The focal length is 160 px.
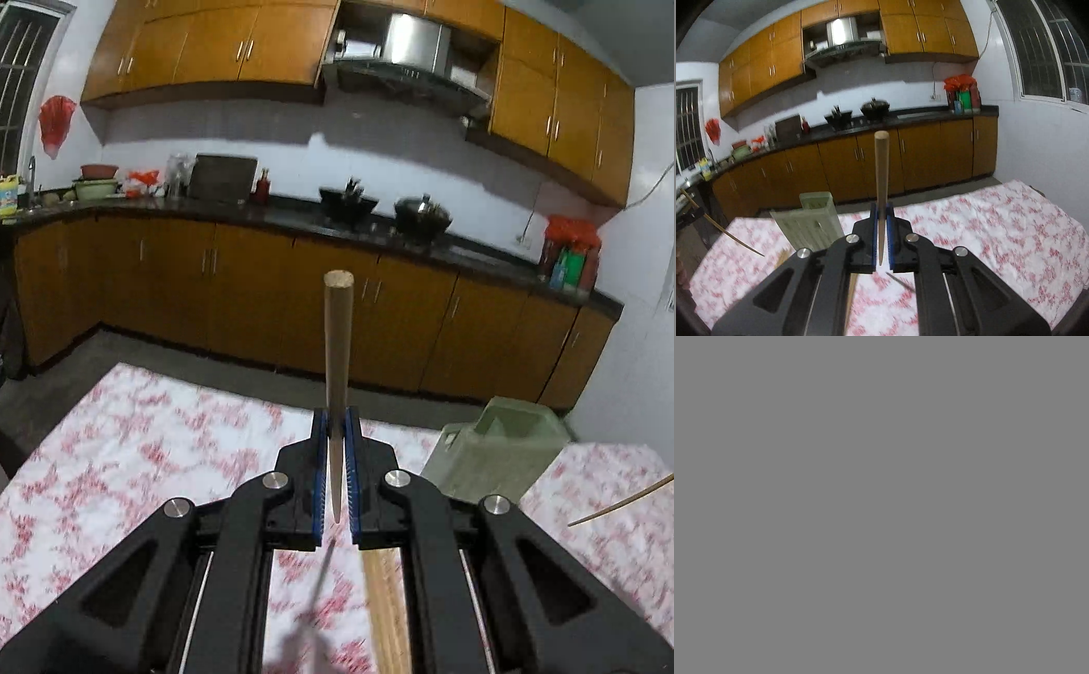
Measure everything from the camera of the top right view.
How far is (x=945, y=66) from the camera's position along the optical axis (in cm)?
164.8

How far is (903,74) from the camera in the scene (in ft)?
5.543

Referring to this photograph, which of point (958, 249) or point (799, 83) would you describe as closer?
point (958, 249)

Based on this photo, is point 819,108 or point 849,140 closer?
point 849,140

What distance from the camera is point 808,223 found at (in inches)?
10.33

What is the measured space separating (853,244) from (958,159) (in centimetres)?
165.2

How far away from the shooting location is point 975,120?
4.470 feet

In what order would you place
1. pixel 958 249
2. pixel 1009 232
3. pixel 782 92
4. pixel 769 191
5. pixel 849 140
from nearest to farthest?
pixel 958 249 < pixel 1009 232 < pixel 849 140 < pixel 769 191 < pixel 782 92

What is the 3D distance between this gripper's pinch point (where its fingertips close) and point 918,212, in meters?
0.332

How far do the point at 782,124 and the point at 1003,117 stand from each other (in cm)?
268.4

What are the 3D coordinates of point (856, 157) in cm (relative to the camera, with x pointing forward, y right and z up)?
(145.4, -23.1, 10.0)

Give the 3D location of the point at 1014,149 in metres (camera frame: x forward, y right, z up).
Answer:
(1.186, 1.356, 0.200)

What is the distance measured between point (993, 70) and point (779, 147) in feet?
8.057

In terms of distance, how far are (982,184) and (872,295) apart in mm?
1758

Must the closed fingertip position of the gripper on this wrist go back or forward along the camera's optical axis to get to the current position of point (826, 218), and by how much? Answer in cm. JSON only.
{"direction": "forward", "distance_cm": 13.1}

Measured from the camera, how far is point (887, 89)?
5.749 feet

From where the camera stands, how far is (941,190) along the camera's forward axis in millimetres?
1608

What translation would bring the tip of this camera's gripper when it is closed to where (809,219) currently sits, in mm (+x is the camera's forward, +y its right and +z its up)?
(130, -132, -57)

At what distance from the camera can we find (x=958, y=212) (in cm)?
39.6

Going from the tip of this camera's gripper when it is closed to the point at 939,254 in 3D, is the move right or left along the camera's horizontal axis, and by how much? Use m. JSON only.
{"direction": "right", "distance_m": 0.029}

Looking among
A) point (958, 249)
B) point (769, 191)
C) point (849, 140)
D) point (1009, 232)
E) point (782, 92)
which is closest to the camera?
point (958, 249)

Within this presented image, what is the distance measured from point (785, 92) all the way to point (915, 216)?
86.48 inches

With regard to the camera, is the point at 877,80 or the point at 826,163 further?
the point at 877,80

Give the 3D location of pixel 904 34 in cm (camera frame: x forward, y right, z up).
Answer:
(120.5, 24.6, 140.1)

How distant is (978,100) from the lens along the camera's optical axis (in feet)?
5.107

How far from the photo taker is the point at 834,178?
4.986 feet

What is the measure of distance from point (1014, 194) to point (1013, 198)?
3.3 cm
